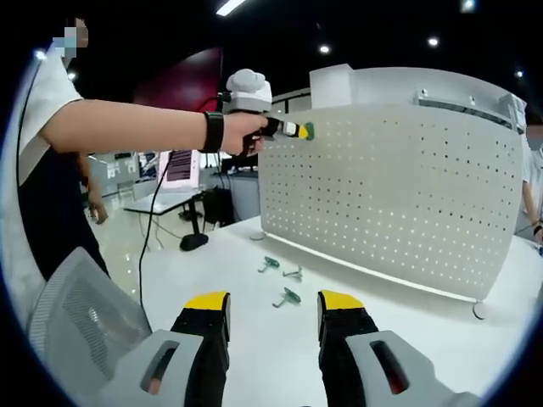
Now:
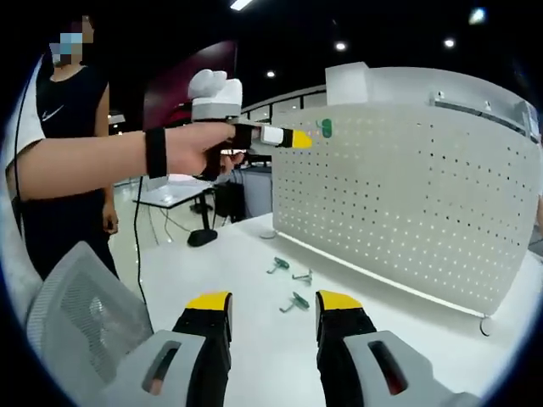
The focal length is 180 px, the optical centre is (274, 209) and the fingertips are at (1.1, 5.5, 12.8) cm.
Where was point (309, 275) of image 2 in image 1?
[298, 271]
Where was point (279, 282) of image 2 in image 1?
[270, 280]
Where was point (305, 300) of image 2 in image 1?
[297, 295]
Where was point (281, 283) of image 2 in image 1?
[272, 280]
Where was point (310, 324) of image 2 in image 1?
[307, 321]
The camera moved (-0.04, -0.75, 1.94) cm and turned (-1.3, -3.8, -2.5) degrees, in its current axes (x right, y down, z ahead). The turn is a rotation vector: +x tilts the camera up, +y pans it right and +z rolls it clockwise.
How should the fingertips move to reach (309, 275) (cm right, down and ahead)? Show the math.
Match in image 1: (298, 271)
Lens distortion: small
With the camera's turn undone = (298, 271) rotated by (1.3, 3.8, 2.5) degrees = (307, 268)
Shift in y = 268 - 275 = -7 px, too small to triangulate
Estimated depth ≈ 36.0 cm
Right of the camera ≈ 7.4 cm
Down from the camera ≈ 13.9 cm
Offset = (right, down, depth) - fingertips = (7.4, 13.9, 36.0) - (1.1, 5.5, 12.8) = (6.3, 8.4, 23.2) cm
Between the fingers? no
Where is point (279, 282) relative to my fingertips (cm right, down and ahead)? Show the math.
Match in image 1: (270, 280)
Lens distortion: small
With the camera's turn undone = (270, 280) rotated by (1.3, 3.8, 2.5) degrees = (279, 275)
Shift in y = 275 - 282 = -7 px, too small to triangulate
Estimated depth ≈ 35.6 cm
Right of the camera ≈ 1.1 cm
Down from the camera ≈ 15.4 cm
Offset = (right, down, depth) - fingertips = (1.1, 15.4, 35.6) - (1.1, 5.5, 12.8) = (0.0, 9.9, 22.8) cm
Between the fingers? no
